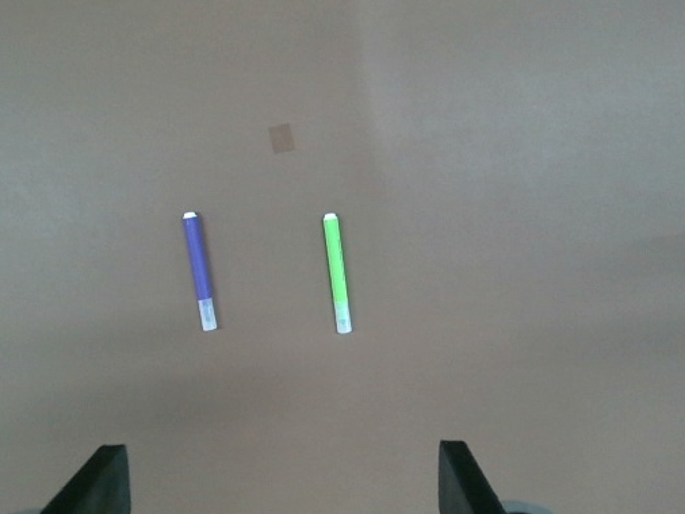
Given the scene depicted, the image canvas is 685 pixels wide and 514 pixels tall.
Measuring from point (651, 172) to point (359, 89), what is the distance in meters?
0.330

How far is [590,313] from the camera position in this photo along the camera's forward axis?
23.28 inches

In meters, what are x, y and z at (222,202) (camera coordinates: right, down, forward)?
(-0.133, -0.061, 0.575)

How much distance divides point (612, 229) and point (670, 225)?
0.063 metres

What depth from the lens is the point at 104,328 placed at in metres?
0.583

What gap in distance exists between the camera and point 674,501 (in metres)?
0.610

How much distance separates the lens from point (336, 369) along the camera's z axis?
23.29 inches

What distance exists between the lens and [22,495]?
1.958 feet

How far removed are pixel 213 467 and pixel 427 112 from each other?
46.6 cm

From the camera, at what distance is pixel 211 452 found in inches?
23.49

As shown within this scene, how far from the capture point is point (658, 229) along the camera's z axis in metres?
0.585

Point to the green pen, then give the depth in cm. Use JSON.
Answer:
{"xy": [339, 272], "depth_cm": 57.8}

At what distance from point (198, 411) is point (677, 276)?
55.6 centimetres

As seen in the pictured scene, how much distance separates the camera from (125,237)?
1.888 ft

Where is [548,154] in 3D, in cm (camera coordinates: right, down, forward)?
(22.3, -11.1, 57.7)
